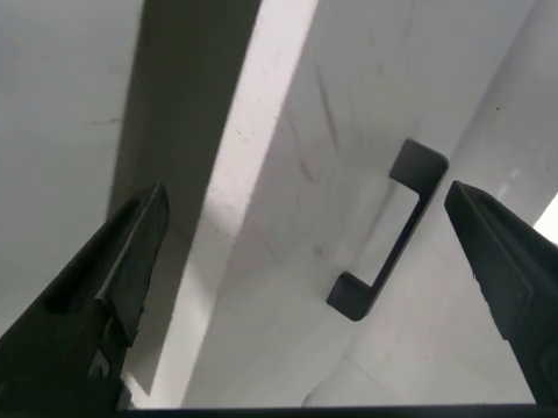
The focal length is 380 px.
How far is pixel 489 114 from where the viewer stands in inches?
21.27

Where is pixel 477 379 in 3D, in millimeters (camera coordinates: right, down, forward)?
(312, 269, 589)

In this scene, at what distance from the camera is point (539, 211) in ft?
1.63

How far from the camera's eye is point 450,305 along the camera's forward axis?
584mm

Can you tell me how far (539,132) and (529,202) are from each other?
0.10 meters

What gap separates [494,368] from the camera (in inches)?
22.58

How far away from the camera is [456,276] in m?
0.55

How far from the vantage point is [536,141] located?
1.516 feet

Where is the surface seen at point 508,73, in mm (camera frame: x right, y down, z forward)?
(312, -184, 514)

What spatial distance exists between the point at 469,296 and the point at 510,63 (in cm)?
34.4

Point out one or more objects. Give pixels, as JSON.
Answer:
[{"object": "black drawer handle", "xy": [420, 166]}]

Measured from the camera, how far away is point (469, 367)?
1.954 ft

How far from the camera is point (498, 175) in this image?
0.53 meters
